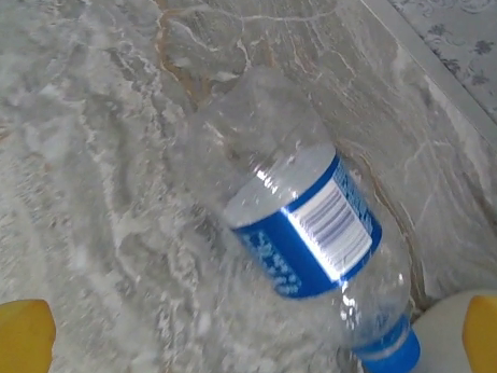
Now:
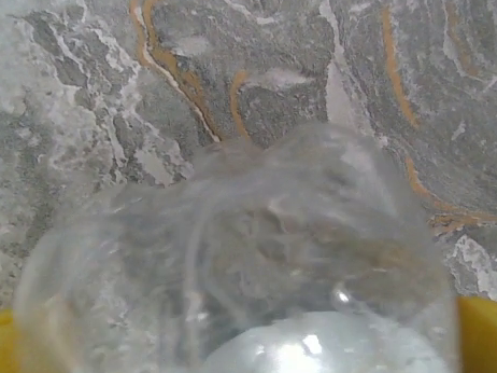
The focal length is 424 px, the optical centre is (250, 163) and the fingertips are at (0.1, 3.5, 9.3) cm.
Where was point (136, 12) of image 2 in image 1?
[155, 47]
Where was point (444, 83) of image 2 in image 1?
[298, 76]
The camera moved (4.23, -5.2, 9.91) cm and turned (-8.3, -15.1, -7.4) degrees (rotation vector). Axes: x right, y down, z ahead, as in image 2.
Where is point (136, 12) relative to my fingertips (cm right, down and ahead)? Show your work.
In image 1: (155, 47)
Lens distortion: small
Corrected for the turn = (155, 47) rotated by (8.3, 15.1, 7.4) degrees = (286, -24)
Disparity in x = 286 - 136 = 150 px
Pixels from centre = 286 - 250 = 36 px
Depth = (focal length × move right - pixels from centre × move ahead) / disparity = (424 × 4.23 - 36 × 9.91) / 150 = (1793.52 - 356.76) / 150 = 1436.76 / 150 = 9.6 cm
Right of the camera = (x - centre x) × depth / focal length = (136 - 250) × 9.6 / 424 = -2.6 cm
Down from the camera = (y - centre y) × depth / focal length = (12 - 163) × 9.6 / 424 = -3.4 cm
Offset = (right, down, depth) - fingertips = (-2.6, -3.4, 9.6) - (0.1, 3.5, 9.3) = (-2.7, -6.9, 0.3) cm
Between the fingers? no
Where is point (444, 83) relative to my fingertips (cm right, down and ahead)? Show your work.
In image 1: (298, 76)
Lens distortion: small
Corrected for the turn = (298, 76) rotated by (8.3, 15.1, 7.4) degrees = (439, 16)
Disparity in y = 16 - 83 = -67 px
Pixels from centre = 16 - 163 = -147 px
Depth = (focal length × move down - pixels from centre × move ahead) / disparity = (424 × (-5.2) - (-147) × 9.91) / (-67) = (-2204.8 - (-1456.77)) / (-67) = -748.03 / (-67) = 11.2 cm
Right of the camera = (x - centre x) × depth / focal length = (444 - 250) × 11.2 / 424 = 5.1 cm
Down from the camera = (y - centre y) × depth / focal length = (83 - 163) × 11.2 / 424 = -2.1 cm
Offset = (right, down, depth) - fingertips = (5.1, -2.1, 11.2) - (0.1, 3.5, 9.3) = (5.0, -5.6, 1.9) cm
Between the fingers? no
